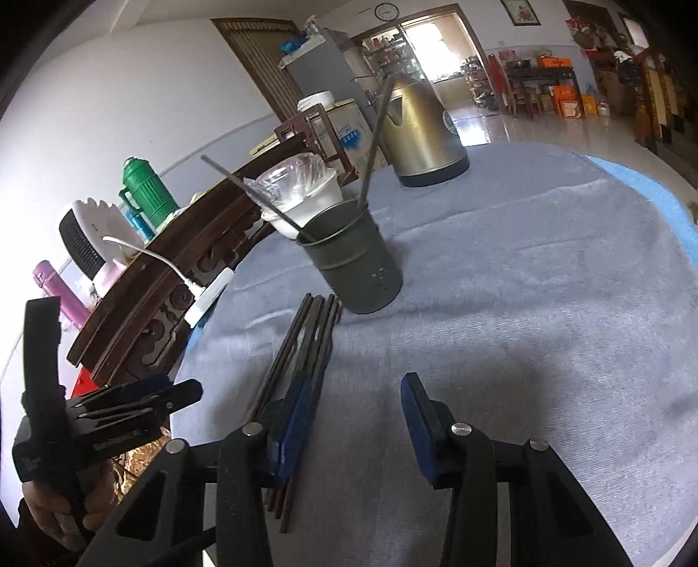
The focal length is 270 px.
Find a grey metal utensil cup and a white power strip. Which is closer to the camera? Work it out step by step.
Grey metal utensil cup: pixel (350, 253), depth: about 23.8 cm
White power strip: pixel (214, 290), depth: about 51.0 cm
Compare the depths: 23.8 < 51.0
Closer to the camera: grey metal utensil cup
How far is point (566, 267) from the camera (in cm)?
19.9
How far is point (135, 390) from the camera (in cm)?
17.7
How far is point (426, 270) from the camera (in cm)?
29.3
